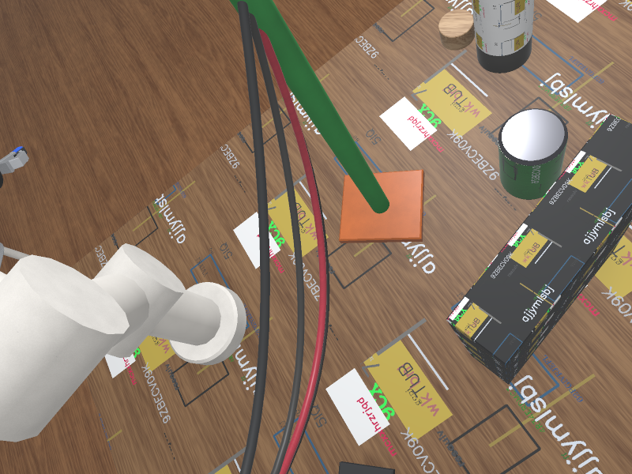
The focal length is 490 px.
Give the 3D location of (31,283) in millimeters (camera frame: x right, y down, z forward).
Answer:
(-194, 32, 337)

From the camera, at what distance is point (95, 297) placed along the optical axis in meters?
0.393

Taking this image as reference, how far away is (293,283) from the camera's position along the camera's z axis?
28.98 inches

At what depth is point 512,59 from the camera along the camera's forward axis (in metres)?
0.697

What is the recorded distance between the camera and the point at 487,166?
68.8 cm

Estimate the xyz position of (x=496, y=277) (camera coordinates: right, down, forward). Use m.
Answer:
(0.137, 0.031, 0.373)

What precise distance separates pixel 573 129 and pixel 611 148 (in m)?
0.322

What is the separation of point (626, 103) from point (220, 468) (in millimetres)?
734

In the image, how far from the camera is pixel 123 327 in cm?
38.3

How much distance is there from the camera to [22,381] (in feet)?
1.094

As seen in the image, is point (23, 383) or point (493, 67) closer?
point (23, 383)

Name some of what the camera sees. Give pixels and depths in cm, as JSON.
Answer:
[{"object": "box", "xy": [551, 255], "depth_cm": 36.5}, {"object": "cylinder", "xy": [457, 29], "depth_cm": 73.9}, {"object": "can", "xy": [532, 152], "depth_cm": 55.9}]

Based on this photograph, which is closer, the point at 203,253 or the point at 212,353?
the point at 212,353

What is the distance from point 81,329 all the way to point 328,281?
9.16 inches

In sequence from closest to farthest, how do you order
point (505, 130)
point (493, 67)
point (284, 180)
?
point (505, 130) < point (493, 67) < point (284, 180)

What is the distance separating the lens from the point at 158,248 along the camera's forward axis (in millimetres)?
848

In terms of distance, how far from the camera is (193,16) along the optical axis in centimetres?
244.8

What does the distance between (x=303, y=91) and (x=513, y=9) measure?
344 millimetres
